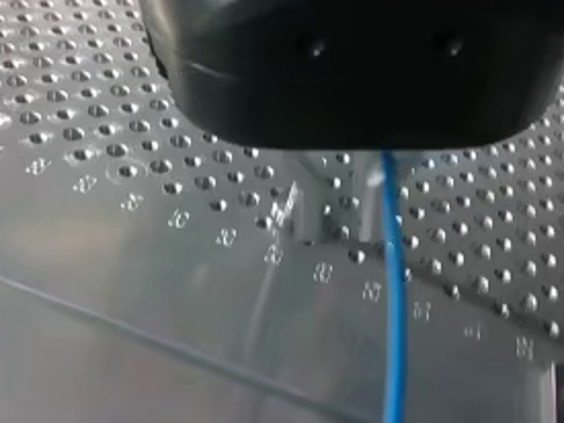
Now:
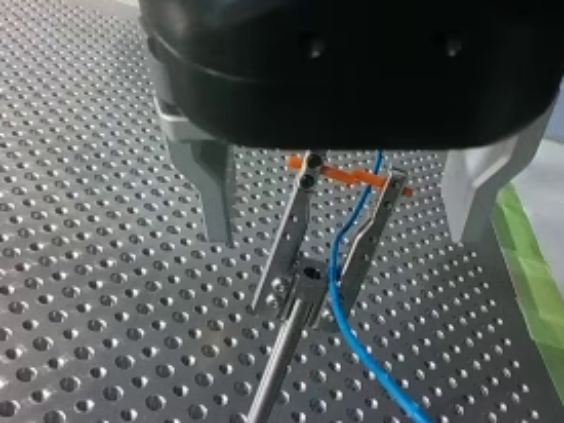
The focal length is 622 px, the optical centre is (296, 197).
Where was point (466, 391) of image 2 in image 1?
out of view
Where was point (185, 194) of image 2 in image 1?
out of view
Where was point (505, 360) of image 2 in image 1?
out of view
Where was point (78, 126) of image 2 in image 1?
out of view
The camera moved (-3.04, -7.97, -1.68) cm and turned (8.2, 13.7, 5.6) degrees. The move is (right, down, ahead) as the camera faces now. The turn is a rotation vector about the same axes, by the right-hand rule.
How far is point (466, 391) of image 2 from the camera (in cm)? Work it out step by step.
Match in image 1: out of view, so can't triangulate
Depth ~ 36.2 cm
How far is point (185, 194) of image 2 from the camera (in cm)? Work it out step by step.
Match in image 1: out of view, so can't triangulate
Depth ~ 45.5 cm
